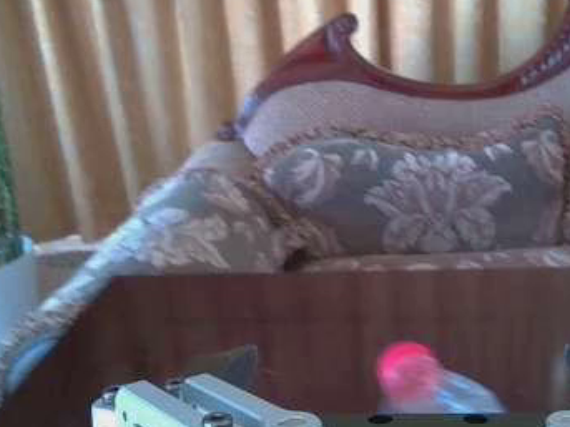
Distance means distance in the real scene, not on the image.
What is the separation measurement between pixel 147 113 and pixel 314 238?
3.651 feet

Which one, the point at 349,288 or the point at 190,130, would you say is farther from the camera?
the point at 190,130

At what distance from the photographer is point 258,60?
221.5 centimetres

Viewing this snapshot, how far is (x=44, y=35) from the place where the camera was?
226.5cm

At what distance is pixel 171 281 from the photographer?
567 mm

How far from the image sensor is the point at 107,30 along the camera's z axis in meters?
2.232

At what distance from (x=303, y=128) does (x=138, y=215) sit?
42.6cm

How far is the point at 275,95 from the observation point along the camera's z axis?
166.5 centimetres

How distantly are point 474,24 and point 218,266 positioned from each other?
1.334 metres

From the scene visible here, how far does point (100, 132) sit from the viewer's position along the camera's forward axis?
240.3 centimetres

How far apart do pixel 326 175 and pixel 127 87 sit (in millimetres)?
1128

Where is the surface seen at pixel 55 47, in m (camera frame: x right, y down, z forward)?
(-0.748, -0.551, 2.281)

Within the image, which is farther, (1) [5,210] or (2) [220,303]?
(1) [5,210]

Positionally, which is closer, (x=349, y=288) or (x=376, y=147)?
(x=349, y=288)

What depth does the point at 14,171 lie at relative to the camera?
8.156 feet

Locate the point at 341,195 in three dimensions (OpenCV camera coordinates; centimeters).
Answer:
(12.5, -4.0, 142.2)

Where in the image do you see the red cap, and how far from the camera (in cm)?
(407,366), 35.6 cm

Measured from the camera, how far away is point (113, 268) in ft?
3.539
